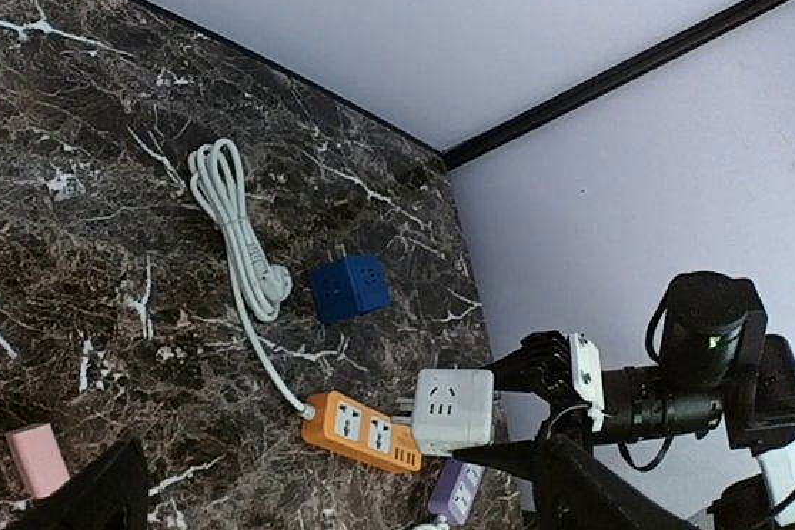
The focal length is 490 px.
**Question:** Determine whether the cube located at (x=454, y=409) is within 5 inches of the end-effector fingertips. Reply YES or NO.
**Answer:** NO

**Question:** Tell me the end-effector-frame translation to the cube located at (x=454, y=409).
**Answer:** 3.2 inches to the right; 6.7 inches down; 7.0 inches forward

